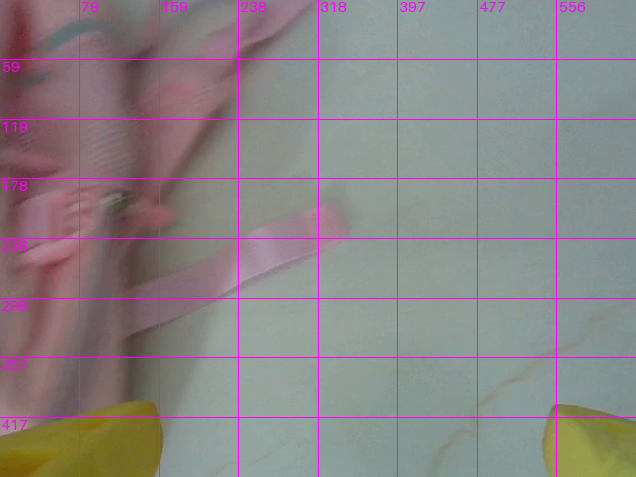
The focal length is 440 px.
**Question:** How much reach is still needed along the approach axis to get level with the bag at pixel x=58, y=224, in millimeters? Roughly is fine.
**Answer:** 120mm

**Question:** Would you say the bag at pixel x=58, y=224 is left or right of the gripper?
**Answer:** left

